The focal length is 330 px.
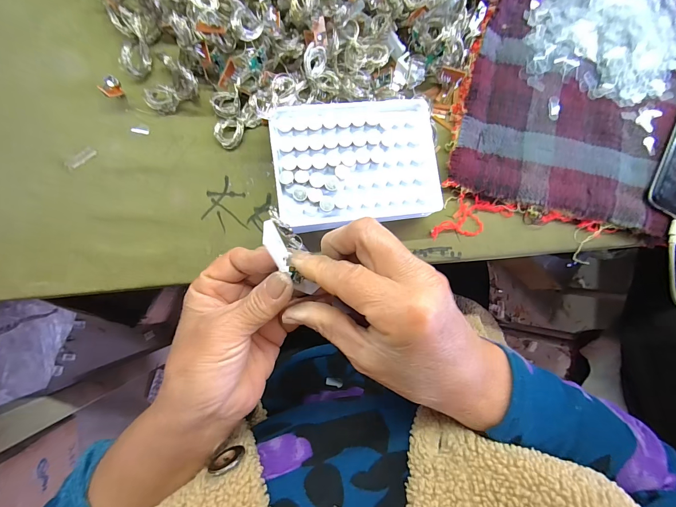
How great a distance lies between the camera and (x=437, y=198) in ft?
0.861

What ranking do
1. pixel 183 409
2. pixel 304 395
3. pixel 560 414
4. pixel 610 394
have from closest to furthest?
1. pixel 183 409
2. pixel 560 414
3. pixel 304 395
4. pixel 610 394

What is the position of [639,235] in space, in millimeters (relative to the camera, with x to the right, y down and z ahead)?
(293, -18, 317)

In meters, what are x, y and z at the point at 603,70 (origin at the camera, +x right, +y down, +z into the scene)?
(0.253, -0.174, 0.310)

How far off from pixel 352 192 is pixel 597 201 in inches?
9.00

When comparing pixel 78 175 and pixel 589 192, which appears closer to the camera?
pixel 78 175

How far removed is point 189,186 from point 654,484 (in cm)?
39.7

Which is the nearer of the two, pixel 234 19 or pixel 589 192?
pixel 234 19

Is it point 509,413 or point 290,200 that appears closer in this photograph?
point 509,413

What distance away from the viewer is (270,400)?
1.121 ft

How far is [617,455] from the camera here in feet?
0.726

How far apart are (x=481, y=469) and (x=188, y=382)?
17.3 cm

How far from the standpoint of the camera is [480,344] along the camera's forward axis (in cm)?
20.1

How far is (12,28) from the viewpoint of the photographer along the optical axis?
26.4 centimetres

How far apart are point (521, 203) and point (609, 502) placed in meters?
0.219

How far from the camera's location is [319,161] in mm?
249

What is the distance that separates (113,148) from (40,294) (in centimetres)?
12.6

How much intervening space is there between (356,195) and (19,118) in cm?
27.0

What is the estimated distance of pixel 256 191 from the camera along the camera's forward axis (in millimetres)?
277

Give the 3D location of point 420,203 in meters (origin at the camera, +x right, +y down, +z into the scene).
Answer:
(0.067, -0.041, 0.264)

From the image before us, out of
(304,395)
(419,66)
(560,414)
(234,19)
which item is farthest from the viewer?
(304,395)

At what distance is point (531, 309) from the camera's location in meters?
1.108

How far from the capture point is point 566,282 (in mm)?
997
